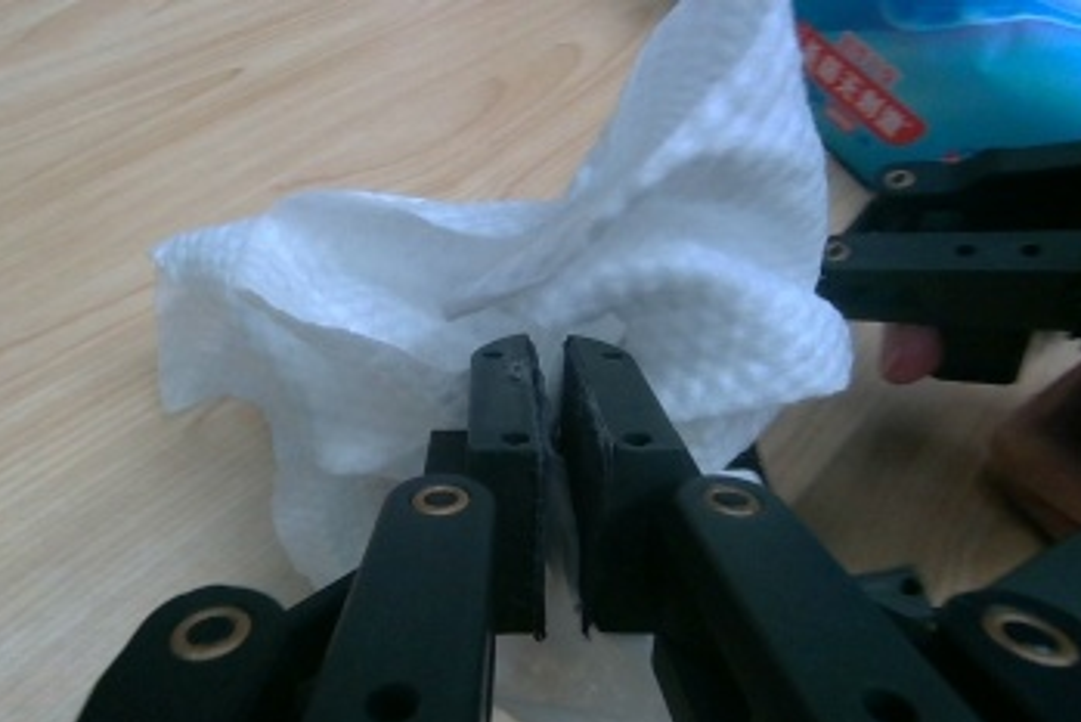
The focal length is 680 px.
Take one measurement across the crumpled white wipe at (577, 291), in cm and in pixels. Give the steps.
True size ≈ 11.5 cm
Endpoints: (274, 433), (822, 178)
Size in pixels = sqrt((822 - 274)^2 + (433 - 178)^2) = 604 px
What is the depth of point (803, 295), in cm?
10.0
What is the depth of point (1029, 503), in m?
0.176
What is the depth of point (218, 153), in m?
0.218
